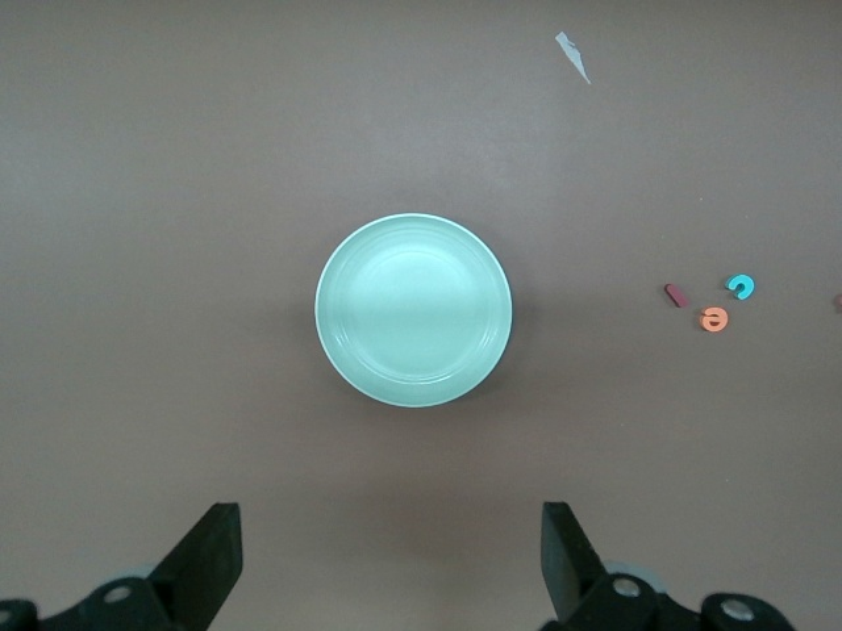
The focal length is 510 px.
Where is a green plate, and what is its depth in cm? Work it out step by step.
Position in the image: (413, 296)
Edges: (316, 310), (511, 310)
Size in the image = 511 - 316 = 195 px
Physical size ≈ 19.6 cm
Distance = focal length * physical size / size in the image = 510 * 19.6 / 195 = 51.3 cm
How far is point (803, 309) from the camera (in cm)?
51.4
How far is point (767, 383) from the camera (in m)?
0.53
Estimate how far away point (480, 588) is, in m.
0.59
